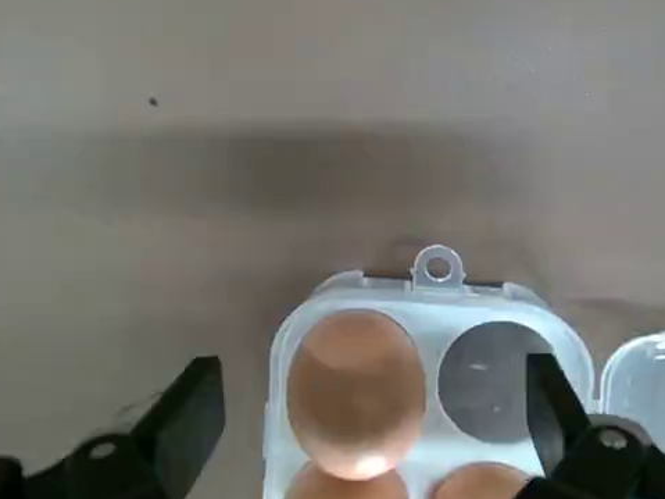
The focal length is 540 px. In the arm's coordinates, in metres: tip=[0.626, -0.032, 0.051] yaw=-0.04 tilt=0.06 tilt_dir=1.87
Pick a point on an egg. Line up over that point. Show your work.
Egg: at (353, 394)
Where the gripper would land: (380, 353)
Offset right in the picture ~ -0.007 m
Offset up in the picture ~ -0.009 m
Picture right, in the arm's axes = (cos(yaw), sin(yaw)) = (cos(-0.04), sin(-0.04)) = (0.999, -0.040)
Picture up, in the arm's axes = (-sin(yaw), cos(yaw)) = (0.040, 0.999)
Move = offset right * picture right + offset up * picture up = -0.007 * (0.999, -0.040) + (-0.009) * (0.040, 0.999) = (-0.007, -0.009) m
Target = tip + move = (0.626, -0.032) + (-0.007, -0.009) = (0.619, -0.041) m
Length of the move = sqrt((-0.007)**2 + (-0.009)**2) = 0.011 m
Lined up already (within 0.02 m)? 0.011 < 0.02, so yes
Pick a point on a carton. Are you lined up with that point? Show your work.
Carton: at (428, 394)
Where the gripper would land: (380, 353)
Offset right in the picture ~ 0.015 m
Offset up in the picture ~ -0.019 m
Picture right, in the arm's axes = (cos(yaw), sin(yaw)) = (cos(-0.04), sin(-0.04)) = (0.999, -0.040)
Picture up, in the arm's axes = (-sin(yaw), cos(yaw)) = (0.040, 0.999)
Move = offset right * picture right + offset up * picture up = 0.015 * (0.999, -0.040) + (-0.019) * (0.040, 0.999) = (0.014, -0.020) m
Target = tip + move = (0.626, -0.032) + (0.014, -0.020) = (0.640, -0.052) m
Length of the move = sqrt(0.014**2 + (-0.020)**2) = 0.024 m
Lined up (within 0.02 m)? 0.024 >= 0.02, so no
